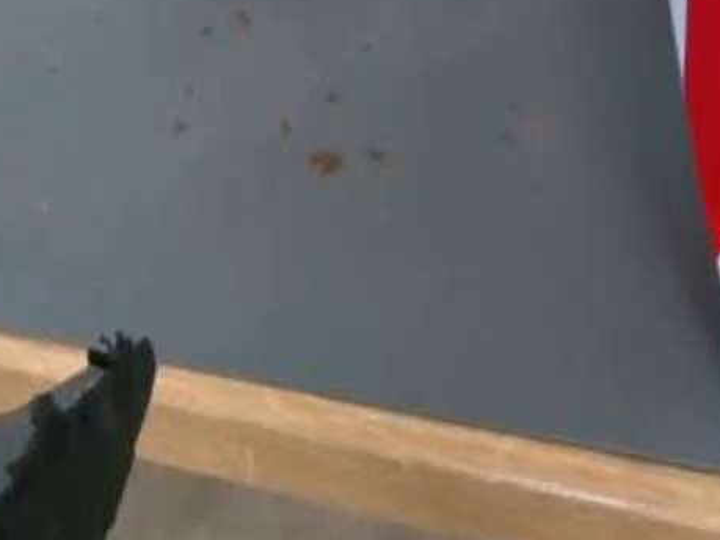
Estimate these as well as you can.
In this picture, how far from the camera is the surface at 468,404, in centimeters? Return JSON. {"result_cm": 25}
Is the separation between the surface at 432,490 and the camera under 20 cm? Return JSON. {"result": false}
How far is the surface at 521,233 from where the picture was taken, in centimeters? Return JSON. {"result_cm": 30}
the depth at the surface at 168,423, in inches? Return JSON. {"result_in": 10}
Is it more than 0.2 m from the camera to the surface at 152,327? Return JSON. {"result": true}
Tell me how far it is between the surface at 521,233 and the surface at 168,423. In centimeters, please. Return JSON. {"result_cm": 14}
